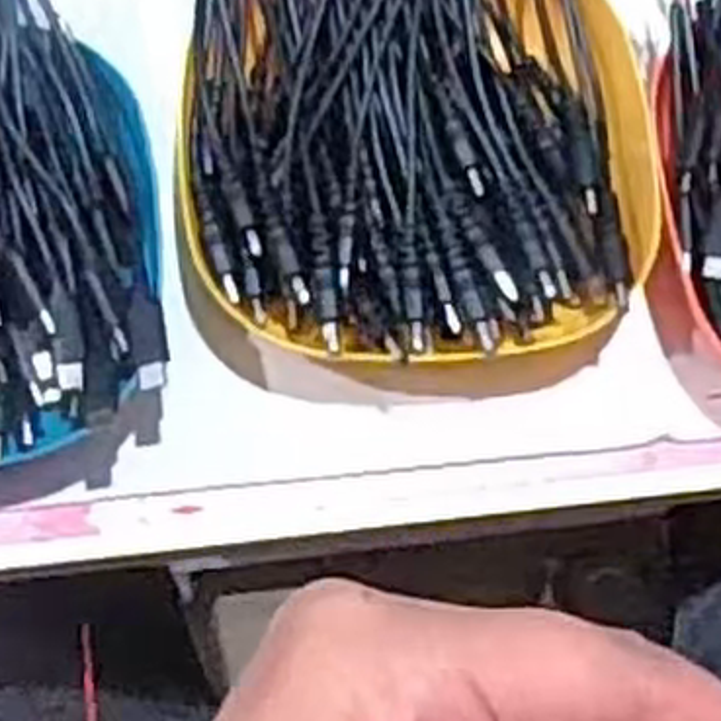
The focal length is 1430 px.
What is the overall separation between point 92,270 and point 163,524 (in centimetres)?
7.4

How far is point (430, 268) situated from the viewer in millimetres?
402

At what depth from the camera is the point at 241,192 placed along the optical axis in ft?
1.34

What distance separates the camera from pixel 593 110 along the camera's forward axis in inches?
17.11

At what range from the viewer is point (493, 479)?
16.57 inches

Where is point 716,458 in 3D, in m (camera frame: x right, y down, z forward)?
(0.103, 0.028, 0.422)

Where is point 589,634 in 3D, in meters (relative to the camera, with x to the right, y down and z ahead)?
(0.035, 0.041, 0.223)

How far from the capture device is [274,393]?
424 mm

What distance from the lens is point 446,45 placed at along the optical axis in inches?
16.68

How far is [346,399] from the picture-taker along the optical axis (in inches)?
16.53

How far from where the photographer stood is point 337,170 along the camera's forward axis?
412 millimetres

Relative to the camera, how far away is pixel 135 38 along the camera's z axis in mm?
471

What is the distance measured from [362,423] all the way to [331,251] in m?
0.05

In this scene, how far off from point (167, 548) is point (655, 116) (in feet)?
0.63

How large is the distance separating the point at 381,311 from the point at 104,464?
9.1cm

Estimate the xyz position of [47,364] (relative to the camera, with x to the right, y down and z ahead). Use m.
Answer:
(-0.086, 0.001, 0.393)

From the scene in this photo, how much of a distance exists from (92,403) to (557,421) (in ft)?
0.44

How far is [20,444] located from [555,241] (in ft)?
0.53
